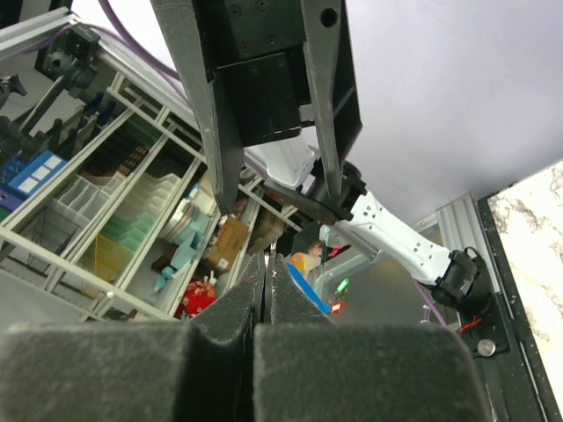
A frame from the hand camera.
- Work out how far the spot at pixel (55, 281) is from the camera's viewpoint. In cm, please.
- About 192.9 centimetres
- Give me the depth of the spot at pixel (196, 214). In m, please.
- About 2.416 metres
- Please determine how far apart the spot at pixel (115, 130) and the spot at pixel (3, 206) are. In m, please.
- About 0.967 metres
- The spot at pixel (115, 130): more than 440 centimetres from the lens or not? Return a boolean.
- False
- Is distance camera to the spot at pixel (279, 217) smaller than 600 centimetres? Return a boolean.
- True
